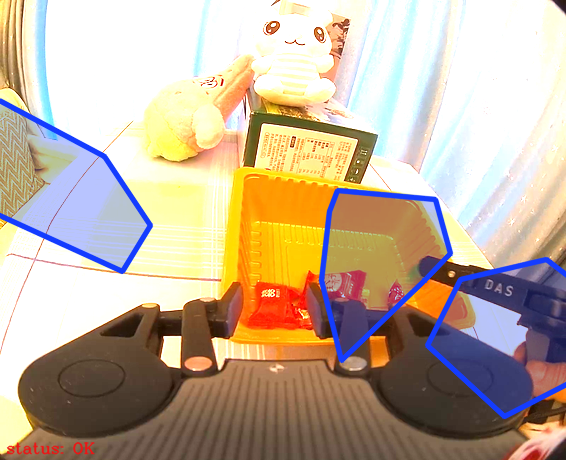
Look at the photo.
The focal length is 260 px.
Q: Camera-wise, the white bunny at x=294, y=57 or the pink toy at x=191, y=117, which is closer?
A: white bunny
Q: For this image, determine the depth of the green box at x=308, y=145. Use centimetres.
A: 37.8
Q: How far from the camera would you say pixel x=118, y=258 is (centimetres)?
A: 26.3
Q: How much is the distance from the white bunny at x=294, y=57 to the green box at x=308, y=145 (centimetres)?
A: 13.6
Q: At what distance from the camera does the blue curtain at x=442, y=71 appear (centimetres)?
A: 48.2
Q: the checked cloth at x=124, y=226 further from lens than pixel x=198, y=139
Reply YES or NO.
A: NO
